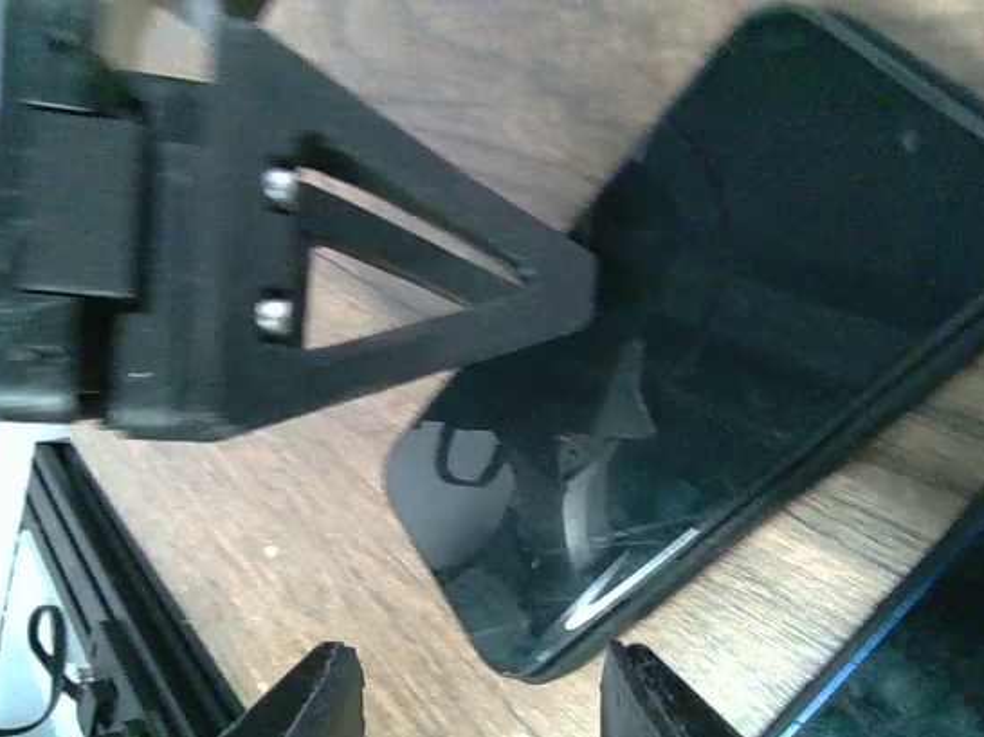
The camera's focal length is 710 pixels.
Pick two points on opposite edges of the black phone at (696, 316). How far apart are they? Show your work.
Physical size ≈ 15.5 cm
Opposite edges: (412, 538), (975, 100)
Size in the image = √((975 − 412)² + (538 − 100)²) = 713 px
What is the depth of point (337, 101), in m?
0.11
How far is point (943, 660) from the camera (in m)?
0.12
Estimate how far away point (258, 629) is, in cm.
28.8
